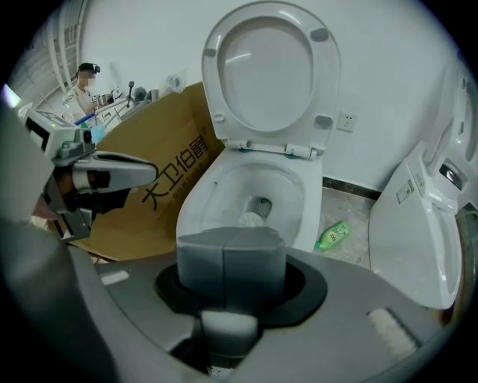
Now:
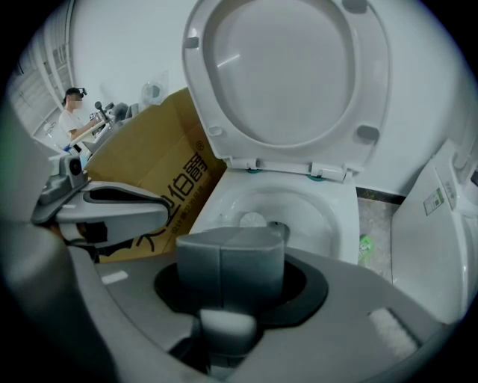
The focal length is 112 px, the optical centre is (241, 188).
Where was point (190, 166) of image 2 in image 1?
[194, 144]
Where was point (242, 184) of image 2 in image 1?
[235, 159]
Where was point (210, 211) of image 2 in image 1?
[209, 177]
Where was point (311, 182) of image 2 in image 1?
[287, 160]
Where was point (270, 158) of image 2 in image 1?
[257, 140]
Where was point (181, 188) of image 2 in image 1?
[185, 161]
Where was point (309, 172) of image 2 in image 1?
[285, 151]
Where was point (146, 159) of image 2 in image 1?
[162, 132]
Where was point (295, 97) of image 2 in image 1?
[275, 97]
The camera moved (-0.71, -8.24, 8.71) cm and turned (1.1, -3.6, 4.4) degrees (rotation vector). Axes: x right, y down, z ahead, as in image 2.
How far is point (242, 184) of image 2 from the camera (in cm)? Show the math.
Same point in image 1: (235, 159)
Lens distortion: small
Without the rotation = (235, 159) rotated by (-1.1, 3.6, -4.4) degrees = (240, 162)
Parallax in y = 162 − 184 = -22 px
Pixels from centre = 162 − 188 = -26 px
Depth = (focal length × move down − pixels from centre × move ahead) ÷ parallax = (112 × (-8.24) − (-26) × 8.71) ÷ (-22) = (-922.88 − (-226.46)) ÷ (-22) = -696.42 ÷ (-22) = 31.7 cm
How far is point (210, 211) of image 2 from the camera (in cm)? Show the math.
Same point in image 1: (209, 177)
Lens distortion: small
Without the rotation = (209, 177) rotated by (-1.1, 3.6, -4.4) degrees = (216, 181)
Parallax in y = 181 − 211 = -30 px
Pixels from centre = 181 − 188 = -7 px
Depth = (focal length × move down − pixels from centre × move ahead) ÷ parallax = (112 × (-8.24) − (-7) × 8.71) ÷ (-30) = (-922.88 − (-60.97)) ÷ (-30) = -861.91 ÷ (-30) = 28.7 cm
